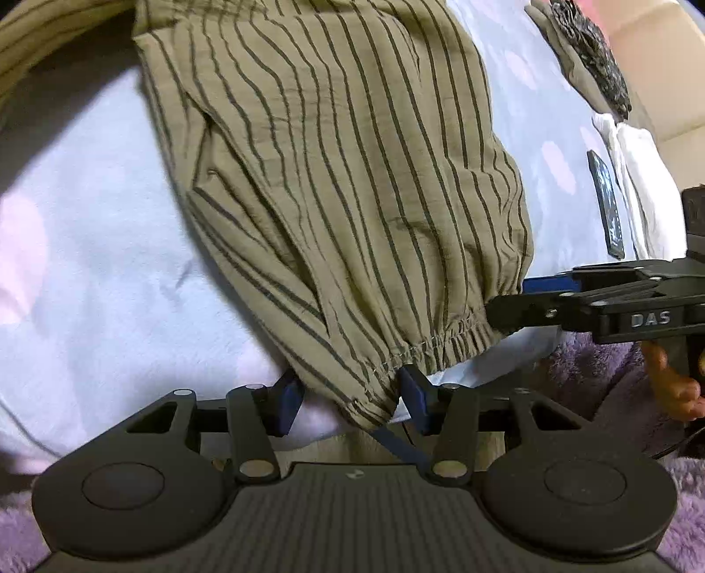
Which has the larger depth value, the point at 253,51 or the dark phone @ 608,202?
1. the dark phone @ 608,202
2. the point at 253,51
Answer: 1
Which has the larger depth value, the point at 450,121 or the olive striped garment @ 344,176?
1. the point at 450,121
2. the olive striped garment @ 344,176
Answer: 1
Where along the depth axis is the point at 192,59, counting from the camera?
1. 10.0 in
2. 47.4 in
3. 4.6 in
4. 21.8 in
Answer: 3
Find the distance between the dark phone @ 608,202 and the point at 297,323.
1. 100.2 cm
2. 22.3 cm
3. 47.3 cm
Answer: 3
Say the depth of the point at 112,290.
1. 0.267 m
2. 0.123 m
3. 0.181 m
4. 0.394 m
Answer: 2
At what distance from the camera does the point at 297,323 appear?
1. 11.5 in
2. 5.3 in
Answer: 2
